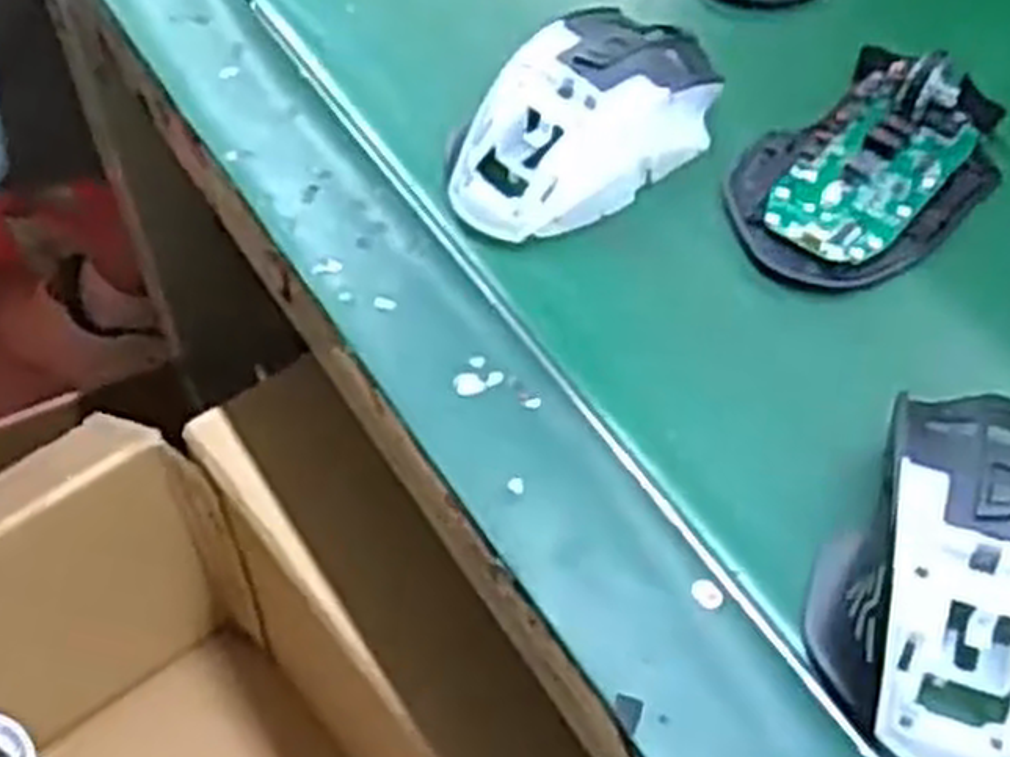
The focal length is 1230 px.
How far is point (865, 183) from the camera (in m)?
0.426
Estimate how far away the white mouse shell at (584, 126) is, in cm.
45.2
